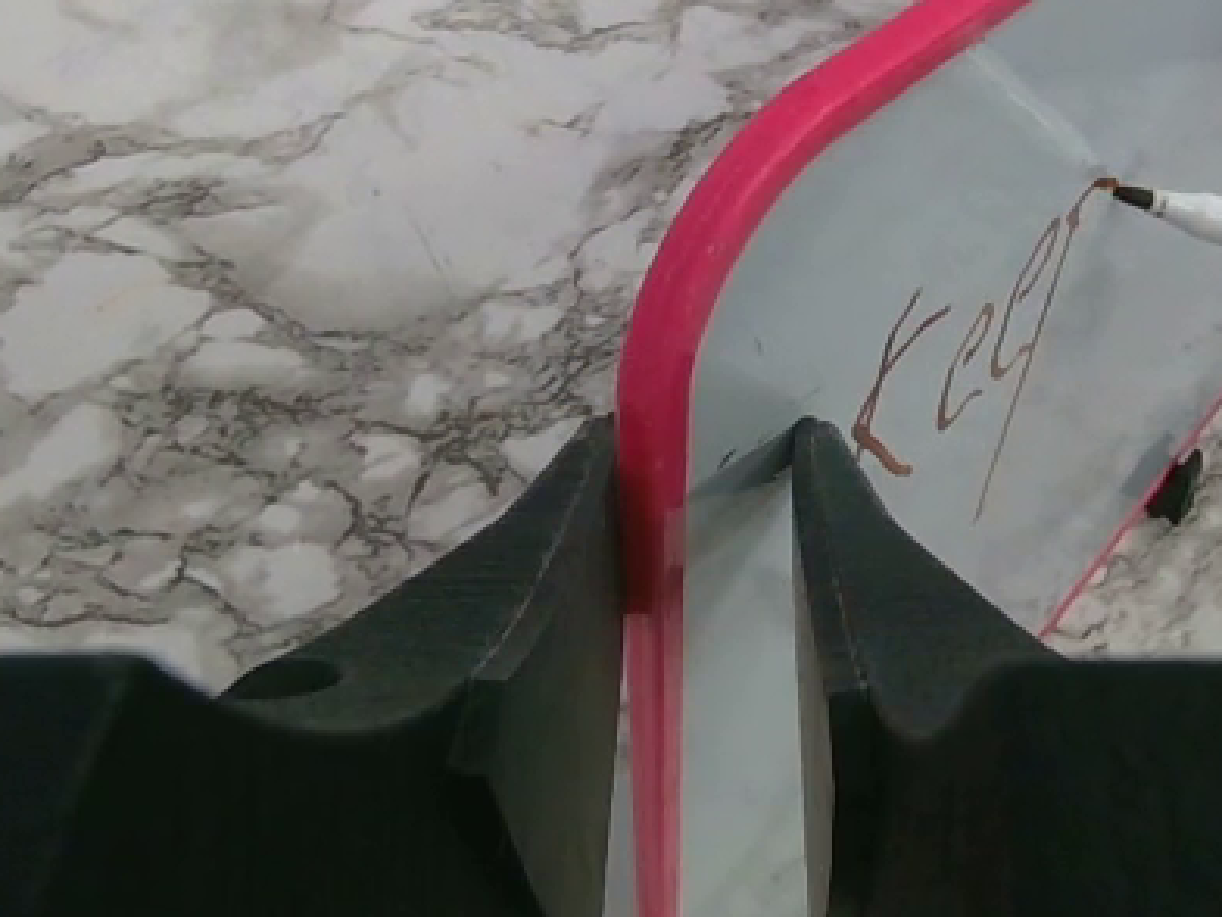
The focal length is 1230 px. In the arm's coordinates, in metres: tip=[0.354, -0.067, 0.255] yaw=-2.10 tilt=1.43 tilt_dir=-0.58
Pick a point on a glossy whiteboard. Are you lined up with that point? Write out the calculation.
Glossy whiteboard: at (899, 266)
Spot straight below the gripper: (712, 450)
Error right in the picture ≈ 0.017 m
Error up in the picture ≈ 0.020 m
Picture right, in the arm's axes = (cos(yaw), sin(yaw)) = (cos(-2.10), sin(-2.10)) = (-0.505, -0.863)
Picture up, in the arm's axes = (-sin(yaw), cos(yaw)) = (0.863, -0.505)
Move = error right × picture right + error up × picture up = 0.017 × (-0.505, -0.863) + 0.020 × (0.863, -0.505) = (0.009, -0.025) m
Goal = tip + move = (0.354, -0.067) + (0.009, -0.025) = (0.363, -0.092) m
Distance to move = √(0.009² + (-0.025)²) = 0.027 m
Lined up (within 0.02 m)? 0.027 ≥ 0.02, so no
